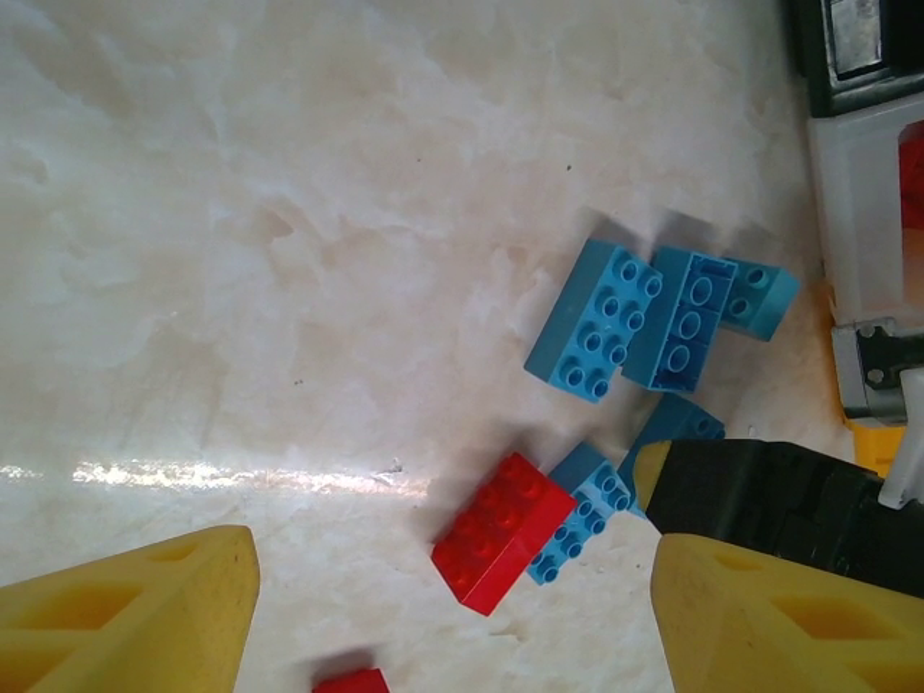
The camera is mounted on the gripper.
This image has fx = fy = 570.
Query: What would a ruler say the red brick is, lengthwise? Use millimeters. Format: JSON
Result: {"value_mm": 62}
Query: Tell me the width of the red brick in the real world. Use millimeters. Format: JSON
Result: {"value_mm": 36}
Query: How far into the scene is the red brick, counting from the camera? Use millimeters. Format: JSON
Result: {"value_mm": 240}
